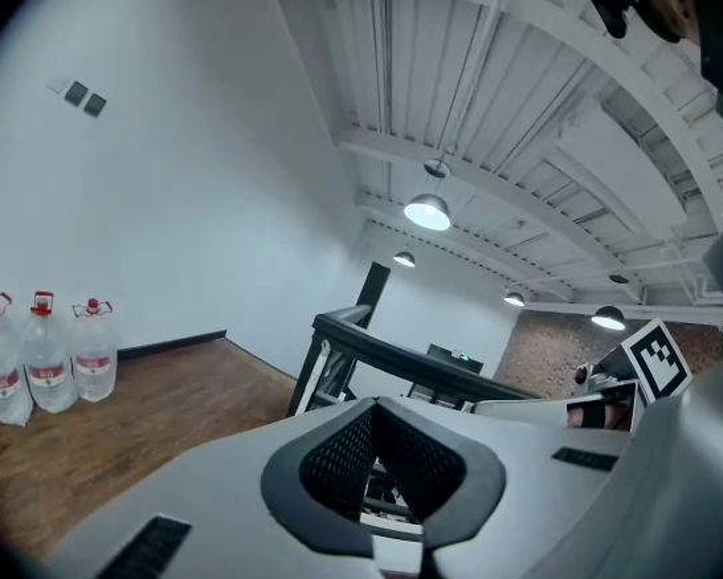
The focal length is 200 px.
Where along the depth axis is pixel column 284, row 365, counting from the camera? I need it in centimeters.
392.8
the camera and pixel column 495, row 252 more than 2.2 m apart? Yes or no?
yes
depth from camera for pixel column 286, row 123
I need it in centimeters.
154.6
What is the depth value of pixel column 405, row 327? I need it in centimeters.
616.5
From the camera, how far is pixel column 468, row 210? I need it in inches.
126.5
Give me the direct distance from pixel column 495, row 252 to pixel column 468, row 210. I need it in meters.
1.530
